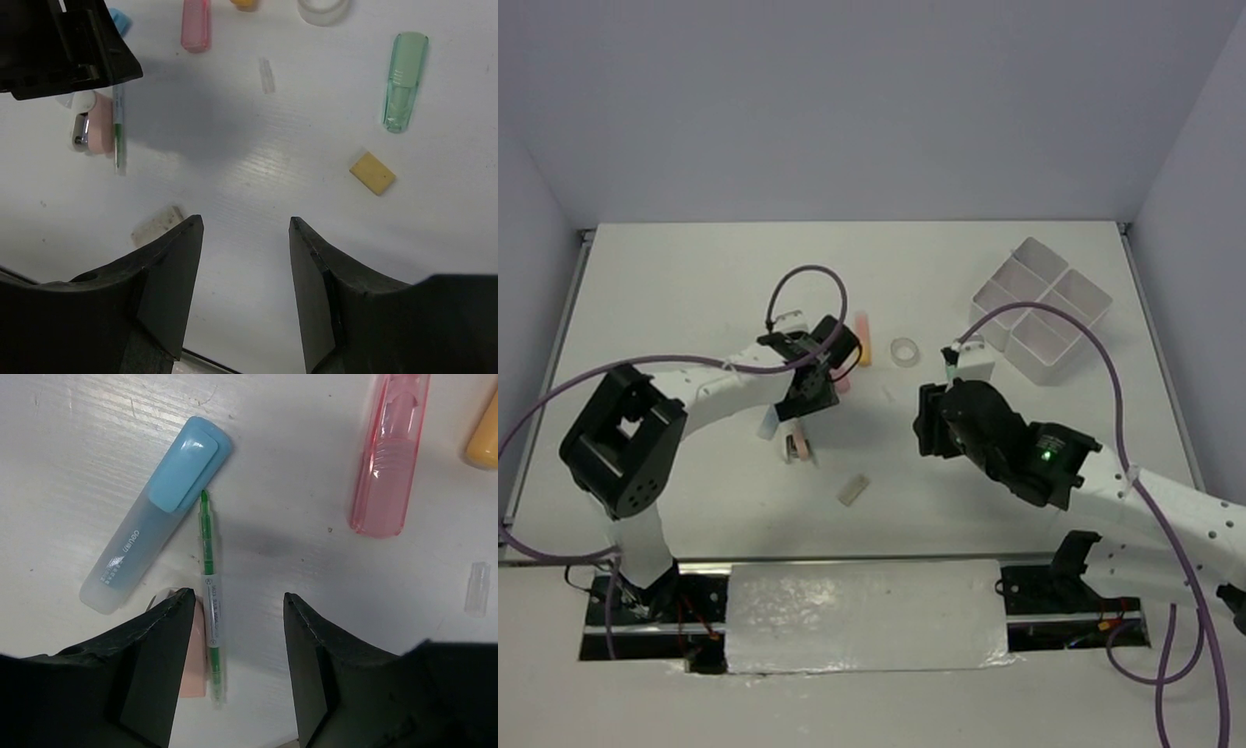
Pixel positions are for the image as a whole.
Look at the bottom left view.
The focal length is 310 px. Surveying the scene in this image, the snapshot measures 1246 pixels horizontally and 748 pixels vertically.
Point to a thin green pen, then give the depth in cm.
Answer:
(209, 600), 17.8 cm

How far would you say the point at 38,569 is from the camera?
0.568ft

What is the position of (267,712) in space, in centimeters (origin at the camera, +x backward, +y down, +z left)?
(-21.5, 10.5, -1.3)

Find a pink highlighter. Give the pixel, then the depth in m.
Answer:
(386, 452), 0.145 m

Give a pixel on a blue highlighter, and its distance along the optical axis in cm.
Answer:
(156, 546), 16.2 cm

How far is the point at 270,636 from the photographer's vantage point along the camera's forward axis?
0.192 m

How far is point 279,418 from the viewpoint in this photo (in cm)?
14.9

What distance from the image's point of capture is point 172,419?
14.8cm

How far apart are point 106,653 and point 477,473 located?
7.52 inches

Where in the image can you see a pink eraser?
(190,655)

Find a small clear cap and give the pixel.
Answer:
[478, 587]

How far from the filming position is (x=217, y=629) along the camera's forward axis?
0.608 feet

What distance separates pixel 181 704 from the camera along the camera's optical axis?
0.210 m

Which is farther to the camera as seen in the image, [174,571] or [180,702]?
[180,702]

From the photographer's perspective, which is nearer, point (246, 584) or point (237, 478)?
point (237, 478)

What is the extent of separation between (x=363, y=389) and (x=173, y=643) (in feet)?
0.473

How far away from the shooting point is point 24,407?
0.144m

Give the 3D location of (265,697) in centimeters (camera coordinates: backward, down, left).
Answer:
(-21.0, 9.2, -1.1)

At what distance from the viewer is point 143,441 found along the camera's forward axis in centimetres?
15.1

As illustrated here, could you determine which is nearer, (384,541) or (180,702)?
(384,541)

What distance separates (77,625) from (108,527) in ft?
0.223

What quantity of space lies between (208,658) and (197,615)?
0.118 feet
